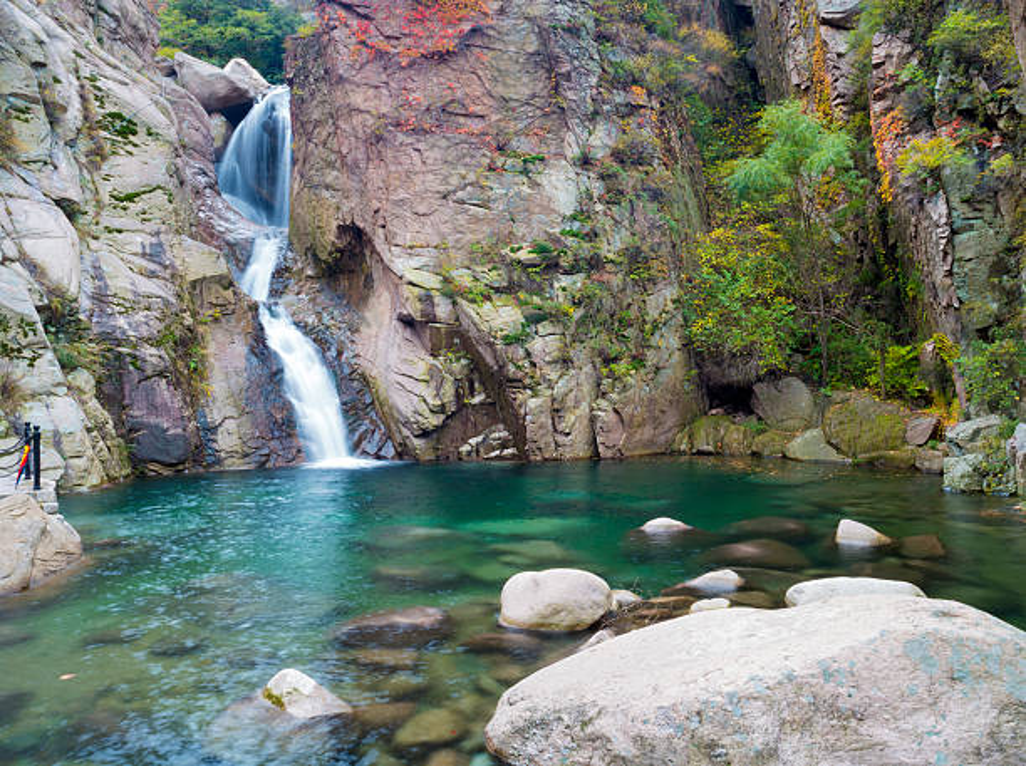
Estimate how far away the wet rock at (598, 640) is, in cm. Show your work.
Opposite edges: (577, 650), (615, 633)
Physical size ≈ 33.6 cm
Apparent size = √((615 − 577)² + (650 − 633)²) = 42 px
Focal length ≈ 670 px
Distance = focal length × physical size ÷ apparent size = 670 × 33.6 ÷ 42 = 536.0 cm
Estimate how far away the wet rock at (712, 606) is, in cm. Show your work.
Opposite edges: (689, 607), (730, 601)
Physical size ≈ 36.8 cm
Apparent size = √((730 − 689)² + (607 − 601)²) = 41 px
Distance = focal length × physical size ÷ apparent size = 670 × 36.8 ÷ 41 = 601.4 cm
